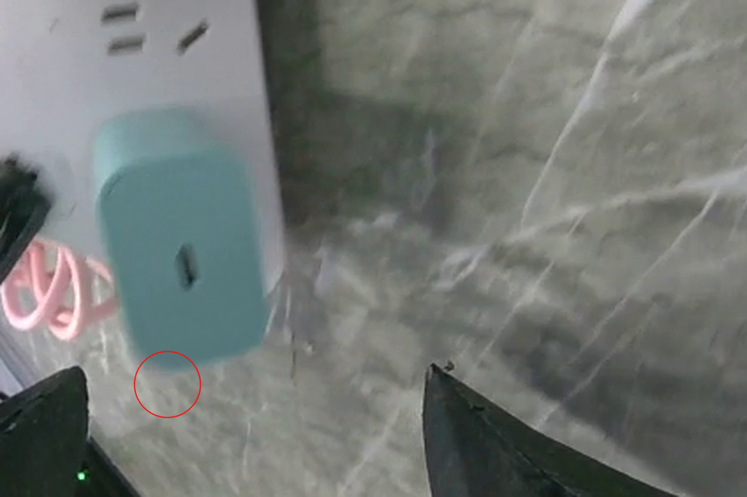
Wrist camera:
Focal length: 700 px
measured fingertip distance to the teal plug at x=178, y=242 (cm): 4.0
